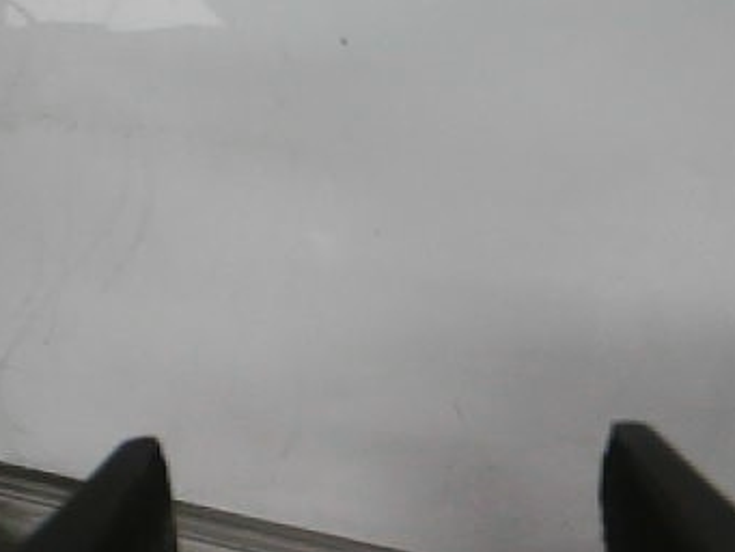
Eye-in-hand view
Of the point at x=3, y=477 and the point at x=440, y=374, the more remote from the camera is the point at x=3, y=477.
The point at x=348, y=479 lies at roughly 9 inches from the camera.
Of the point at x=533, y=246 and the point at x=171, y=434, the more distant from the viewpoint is the point at x=171, y=434.
